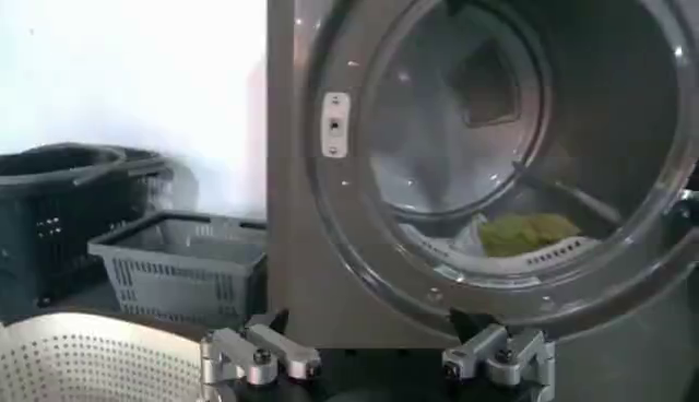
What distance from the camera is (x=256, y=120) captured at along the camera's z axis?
68.1cm

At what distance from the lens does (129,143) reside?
72.7cm

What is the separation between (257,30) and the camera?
0.626m
